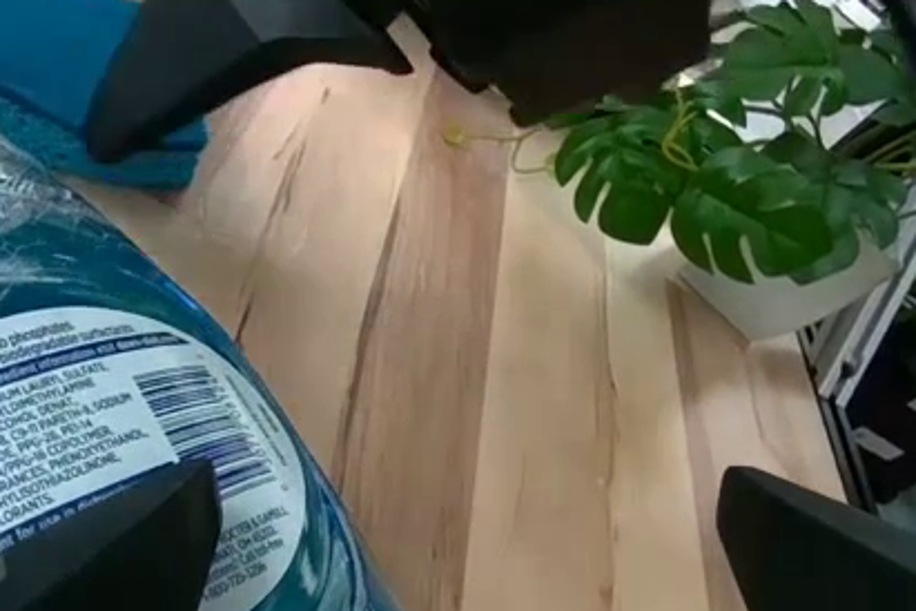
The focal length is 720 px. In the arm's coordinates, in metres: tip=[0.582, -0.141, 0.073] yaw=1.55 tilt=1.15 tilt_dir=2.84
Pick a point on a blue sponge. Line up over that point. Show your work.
Blue sponge: pixel (34, 30)
Where the gripper would land: (385, 579)
Gap right in the picture ~ -0.102 m
Gap up in the picture ~ 0.134 m
Picture right, in the arm's axes = (cos(yaw), sin(yaw)) = (cos(1.55), sin(1.55)) = (0.021, 1.000)
Picture up, in the arm's axes = (-sin(yaw), cos(yaw)) = (-1.000, 0.021)
Move = gap right * picture right + gap up * picture up = -0.102 * (0.021, 1.000) + 0.134 * (-1.000, 0.021) = (-0.136, -0.099) m
Goal = tip + move = (0.582, -0.141) + (-0.136, -0.099) = (0.446, -0.240) m
Length of the move = sqrt((-0.136)**2 + (-0.099)**2) = 0.168 m
Already lined up (within 0.02 m)? 0.168 >= 0.02, so no
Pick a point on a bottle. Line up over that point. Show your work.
Bottle: pixel (34, 373)
Where the gripper would land: (385, 579)
Gap right in the picture ~ -0.065 m
Gap up in the picture ~ 0.016 m
Picture right, in the arm's axes = (cos(yaw), sin(yaw)) = (cos(1.55), sin(1.55)) = (0.021, 1.000)
Picture up, in the arm's axes = (-sin(yaw), cos(yaw)) = (-1.000, 0.021)
Move = gap right * picture right + gap up * picture up = -0.065 * (0.021, 1.000) + 0.016 * (-1.000, 0.021) = (-0.017, -0.065) m
Goal = tip + move = (0.582, -0.141) + (-0.017, -0.065) = (0.565, -0.206) m
Length of the move = sqrt((-0.017)**2 + (-0.065)**2) = 0.067 m
Already lined up (within 0.02 m)? 0.067 >= 0.02, so no
